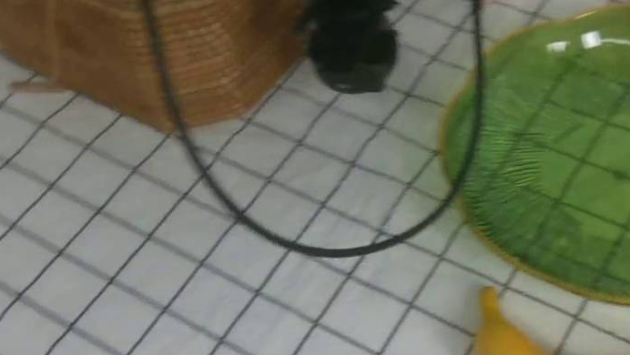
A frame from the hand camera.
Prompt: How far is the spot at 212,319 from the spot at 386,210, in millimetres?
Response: 141 mm

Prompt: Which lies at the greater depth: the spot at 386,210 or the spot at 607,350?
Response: The spot at 386,210

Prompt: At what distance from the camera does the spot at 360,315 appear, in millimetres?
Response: 528 mm

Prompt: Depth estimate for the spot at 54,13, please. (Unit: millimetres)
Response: 607 mm

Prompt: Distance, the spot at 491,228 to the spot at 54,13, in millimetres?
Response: 343 mm

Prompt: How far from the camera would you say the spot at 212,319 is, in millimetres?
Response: 541 mm

